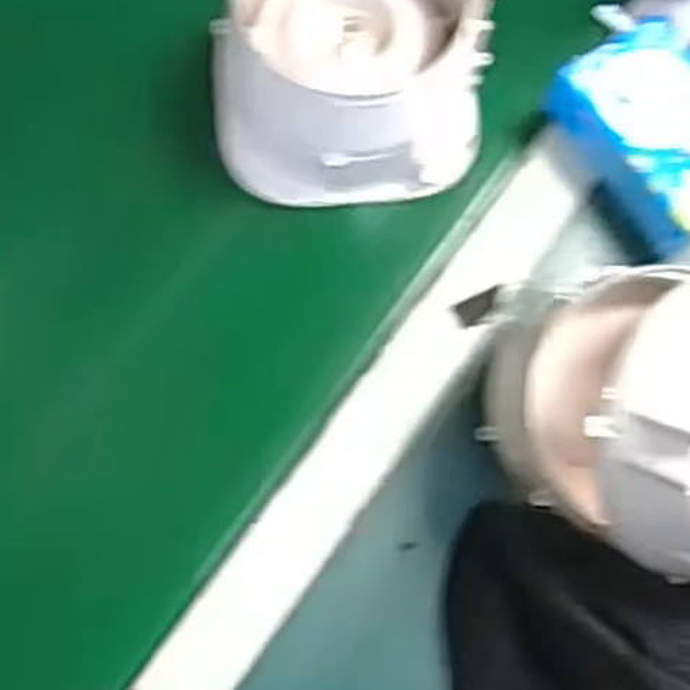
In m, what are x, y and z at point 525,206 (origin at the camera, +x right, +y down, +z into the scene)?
(0.097, -0.075, 0.554)

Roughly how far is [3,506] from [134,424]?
0.081 m

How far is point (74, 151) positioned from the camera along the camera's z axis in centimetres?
55.2

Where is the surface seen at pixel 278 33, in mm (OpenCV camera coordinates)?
(-34, -159, 518)

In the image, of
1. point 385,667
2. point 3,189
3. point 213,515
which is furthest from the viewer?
point 213,515

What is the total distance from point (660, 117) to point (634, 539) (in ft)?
0.761

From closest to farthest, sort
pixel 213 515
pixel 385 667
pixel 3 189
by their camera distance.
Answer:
pixel 385 667 < pixel 3 189 < pixel 213 515

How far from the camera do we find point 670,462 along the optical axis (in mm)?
372

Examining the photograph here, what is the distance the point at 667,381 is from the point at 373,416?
0.577ft

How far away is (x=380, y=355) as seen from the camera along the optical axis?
52.7 centimetres

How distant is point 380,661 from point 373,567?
0.043 m

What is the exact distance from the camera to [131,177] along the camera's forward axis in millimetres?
568

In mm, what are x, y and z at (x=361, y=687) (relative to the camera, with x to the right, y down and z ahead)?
(8, 160, 491)

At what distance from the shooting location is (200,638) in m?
0.497

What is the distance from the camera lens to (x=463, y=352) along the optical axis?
528 mm

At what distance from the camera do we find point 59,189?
1.806 feet

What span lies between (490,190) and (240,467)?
214 millimetres

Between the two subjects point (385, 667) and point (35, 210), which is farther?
point (35, 210)

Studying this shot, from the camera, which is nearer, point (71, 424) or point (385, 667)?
point (385, 667)

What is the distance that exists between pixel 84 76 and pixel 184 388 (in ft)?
0.600

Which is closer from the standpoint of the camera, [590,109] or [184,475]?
[590,109]

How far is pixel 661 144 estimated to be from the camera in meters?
0.521

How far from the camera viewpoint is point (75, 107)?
21.89 inches
